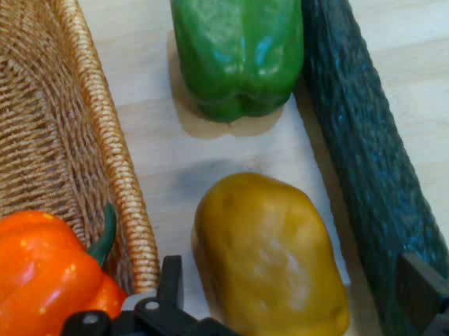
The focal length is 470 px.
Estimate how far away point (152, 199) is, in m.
0.27
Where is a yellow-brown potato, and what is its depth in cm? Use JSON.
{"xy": [269, 265], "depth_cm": 20.1}
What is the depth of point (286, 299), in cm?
19.7
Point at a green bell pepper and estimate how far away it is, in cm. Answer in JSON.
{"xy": [237, 53], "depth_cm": 23.1}
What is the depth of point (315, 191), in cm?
26.2
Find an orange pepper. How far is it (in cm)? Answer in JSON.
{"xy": [32, 290], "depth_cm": 17.9}
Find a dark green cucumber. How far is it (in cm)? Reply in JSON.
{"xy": [371, 155], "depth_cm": 22.6}
